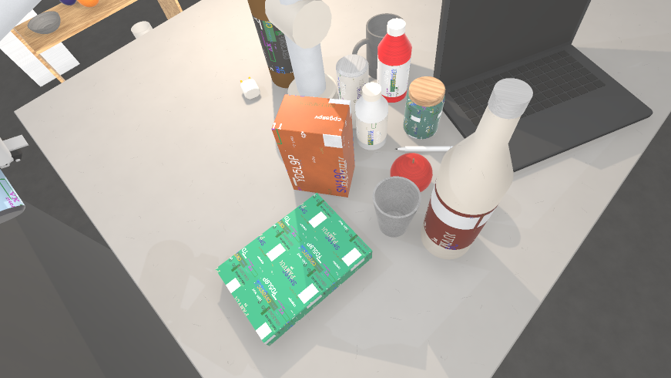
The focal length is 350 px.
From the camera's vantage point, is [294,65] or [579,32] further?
[579,32]

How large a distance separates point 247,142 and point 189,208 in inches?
6.48

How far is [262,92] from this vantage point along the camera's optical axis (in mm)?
741

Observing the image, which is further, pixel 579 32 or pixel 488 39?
pixel 579 32

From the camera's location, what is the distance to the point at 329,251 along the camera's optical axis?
51.7 cm

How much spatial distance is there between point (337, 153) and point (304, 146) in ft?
0.156

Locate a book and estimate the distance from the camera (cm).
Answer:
(293, 267), 50.9 cm

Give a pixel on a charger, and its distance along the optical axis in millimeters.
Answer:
(249, 89), 713 millimeters

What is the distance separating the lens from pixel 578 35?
0.749 metres

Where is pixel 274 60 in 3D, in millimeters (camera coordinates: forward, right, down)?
(683, -120, -250)

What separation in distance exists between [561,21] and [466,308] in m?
0.566

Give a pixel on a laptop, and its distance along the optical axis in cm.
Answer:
(533, 56), 70.8 cm

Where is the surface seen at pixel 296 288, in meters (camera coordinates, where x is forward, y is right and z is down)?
(0.492, -0.056, 0.140)

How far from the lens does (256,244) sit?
20.94 inches

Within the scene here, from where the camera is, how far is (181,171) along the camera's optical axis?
25.71 inches

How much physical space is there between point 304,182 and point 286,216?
6.6cm

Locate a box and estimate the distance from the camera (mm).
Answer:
(316, 143), 480 mm

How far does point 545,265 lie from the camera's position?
0.511m

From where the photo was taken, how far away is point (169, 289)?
1.768ft

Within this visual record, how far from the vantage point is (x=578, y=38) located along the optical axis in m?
0.743

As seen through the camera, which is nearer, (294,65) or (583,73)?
(294,65)
